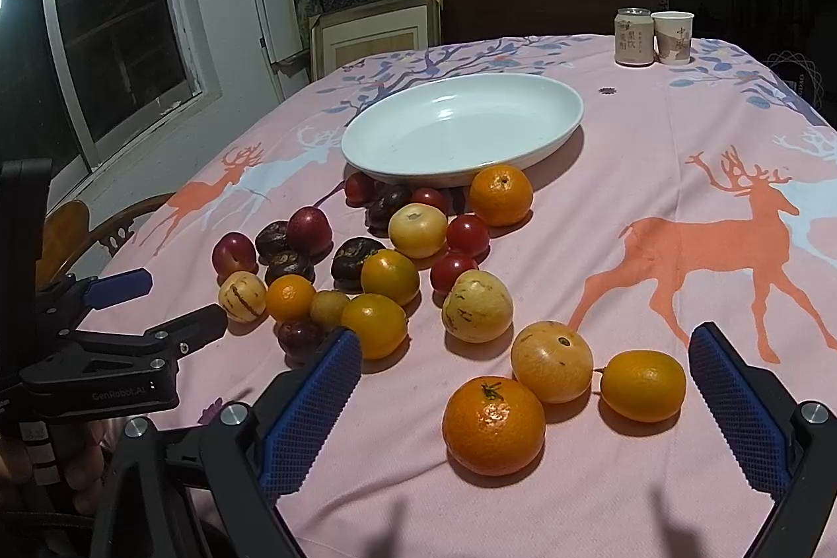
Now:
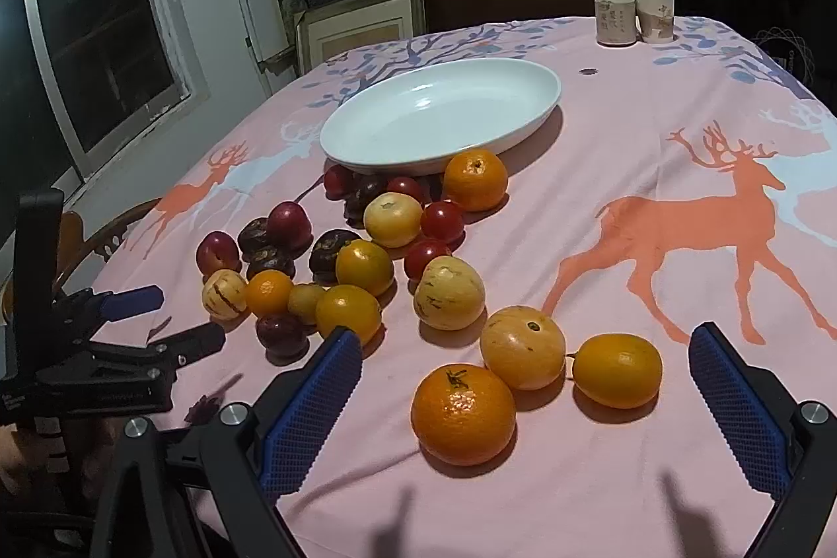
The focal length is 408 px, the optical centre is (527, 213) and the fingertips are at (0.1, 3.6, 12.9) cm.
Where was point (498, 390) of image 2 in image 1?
[530, 403]
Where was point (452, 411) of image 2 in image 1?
[488, 423]
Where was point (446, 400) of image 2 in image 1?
[482, 412]
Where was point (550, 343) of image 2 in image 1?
[580, 358]
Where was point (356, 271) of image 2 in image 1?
[382, 281]
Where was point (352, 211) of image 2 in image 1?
[374, 220]
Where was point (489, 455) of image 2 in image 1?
[518, 465]
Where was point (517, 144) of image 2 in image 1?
[540, 161]
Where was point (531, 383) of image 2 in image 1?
[560, 397]
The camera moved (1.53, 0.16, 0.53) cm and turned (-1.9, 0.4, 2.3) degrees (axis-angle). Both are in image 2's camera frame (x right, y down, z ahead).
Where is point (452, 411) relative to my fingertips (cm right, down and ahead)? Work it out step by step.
Match in image 1: (488, 423)
Lens distortion: too large to triangulate
Estimated depth ≈ 14.4 cm
Right of the camera ≈ -2.9 cm
Down from the camera ≈ 7.7 cm
Offset = (right, down, depth) − fingertips = (-2.9, 7.7, 14.4) − (0.1, 3.6, 12.9) = (-3.0, 4.1, 1.5) cm
Between the fingers? no
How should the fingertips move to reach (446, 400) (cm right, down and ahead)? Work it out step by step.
Match in image 1: (482, 412)
Lens distortion: too large to triangulate
Estimated depth ≈ 14.7 cm
Right of the camera ≈ -3.2 cm
Down from the camera ≈ 7.4 cm
Offset = (right, down, depth) − fingertips = (-3.2, 7.4, 14.7) − (0.1, 3.6, 12.9) = (-3.3, 3.8, 1.8) cm
Between the fingers? no
